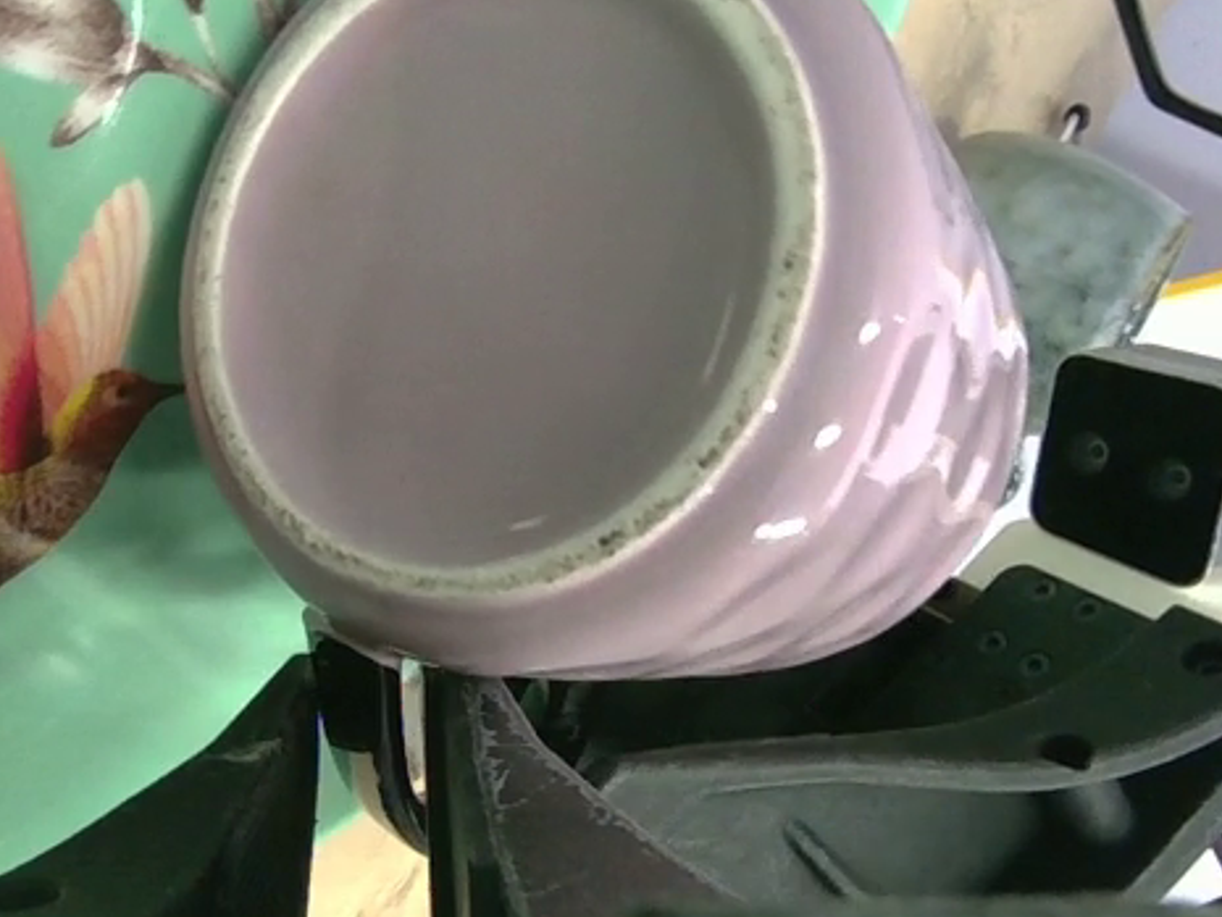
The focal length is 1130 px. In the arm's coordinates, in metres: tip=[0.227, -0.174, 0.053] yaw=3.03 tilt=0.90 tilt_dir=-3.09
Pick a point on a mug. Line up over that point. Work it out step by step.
Mug: at (603, 340)
Spot straight below the gripper: (185, 540)
Error right in the image ≈ 0.019 m
Error up in the image ≈ 0.048 m
Image right, in the arm's axes = (cos(yaw), sin(yaw)) = (cos(3.03), sin(3.03)) = (-0.994, 0.111)
Image up, in the arm's axes = (-sin(yaw), cos(yaw)) = (-0.111, -0.994)
Move = error right * image right + error up * image up = 0.019 * (-0.994, 0.111) + 0.048 * (-0.111, -0.994) = (-0.024, -0.046) m
Target = tip + move = (0.227, -0.174) + (-0.024, -0.046) = (0.203, -0.220) m
Length of the move = sqrt((-0.024)^2 + (-0.046)^2) = 0.052 m
Already lined up (within 0.02 m)? 0.052 >= 0.02, so no
